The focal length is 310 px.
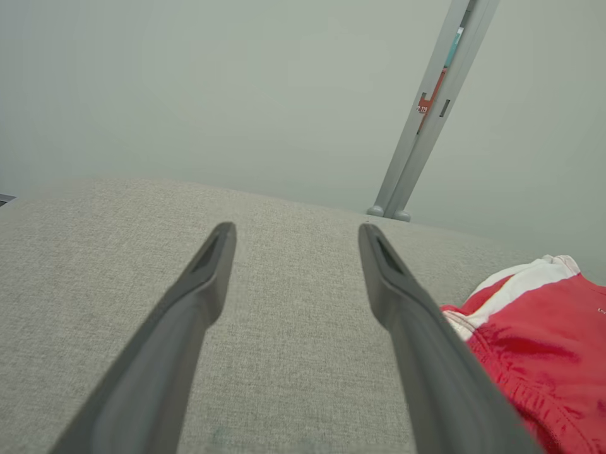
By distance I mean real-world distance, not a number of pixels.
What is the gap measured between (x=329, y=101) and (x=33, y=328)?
1.876ft

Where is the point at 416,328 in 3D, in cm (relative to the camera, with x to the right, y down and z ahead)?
(2.5, 2.3, 7.1)

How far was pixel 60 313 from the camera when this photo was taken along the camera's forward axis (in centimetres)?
19.9

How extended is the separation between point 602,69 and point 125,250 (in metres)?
0.863

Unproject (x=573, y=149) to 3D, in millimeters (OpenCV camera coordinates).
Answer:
(585, -167, 667)

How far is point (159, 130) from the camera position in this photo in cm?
63.1

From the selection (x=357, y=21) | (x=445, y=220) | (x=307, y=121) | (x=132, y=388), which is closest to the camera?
(x=132, y=388)

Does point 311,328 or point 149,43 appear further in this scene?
point 149,43

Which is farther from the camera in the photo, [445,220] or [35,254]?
[445,220]

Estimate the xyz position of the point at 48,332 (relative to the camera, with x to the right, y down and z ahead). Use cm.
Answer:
(-16.3, 6.8, 18.7)

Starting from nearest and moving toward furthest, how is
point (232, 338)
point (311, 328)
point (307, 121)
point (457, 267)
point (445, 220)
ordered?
point (232, 338) → point (311, 328) → point (457, 267) → point (307, 121) → point (445, 220)

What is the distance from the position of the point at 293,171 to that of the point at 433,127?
0.998ft

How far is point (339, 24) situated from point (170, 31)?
0.306 metres

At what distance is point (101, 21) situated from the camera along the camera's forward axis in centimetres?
51.9

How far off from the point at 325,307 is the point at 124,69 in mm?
610

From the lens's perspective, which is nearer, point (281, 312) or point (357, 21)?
point (281, 312)

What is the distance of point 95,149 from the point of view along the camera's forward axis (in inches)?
25.59

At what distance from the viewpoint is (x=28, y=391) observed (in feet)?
0.517

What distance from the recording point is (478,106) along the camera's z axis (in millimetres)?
617

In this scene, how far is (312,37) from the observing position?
1.785 feet

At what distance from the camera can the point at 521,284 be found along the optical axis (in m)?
0.291

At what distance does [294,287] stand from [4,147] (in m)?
0.814

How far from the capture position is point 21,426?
5.69 inches
